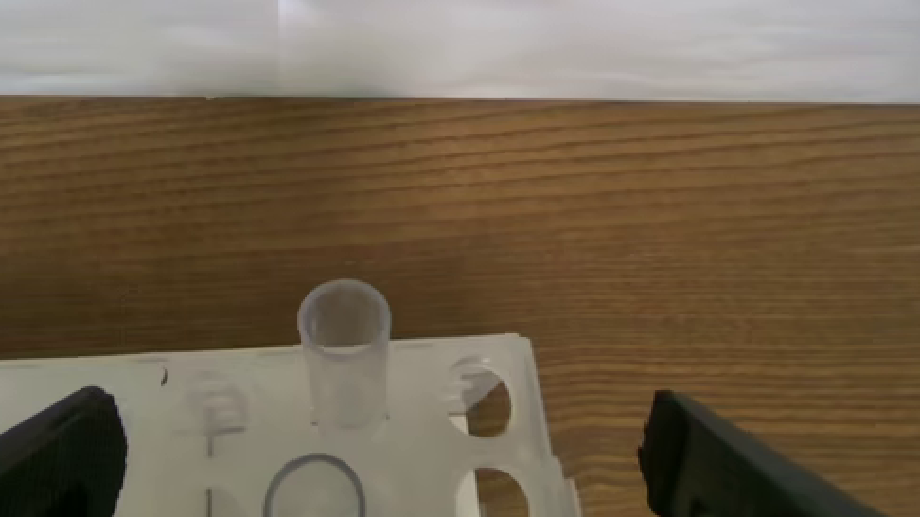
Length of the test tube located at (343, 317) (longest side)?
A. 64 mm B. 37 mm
B
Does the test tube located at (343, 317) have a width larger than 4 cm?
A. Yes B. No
B
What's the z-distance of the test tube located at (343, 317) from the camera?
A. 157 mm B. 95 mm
A
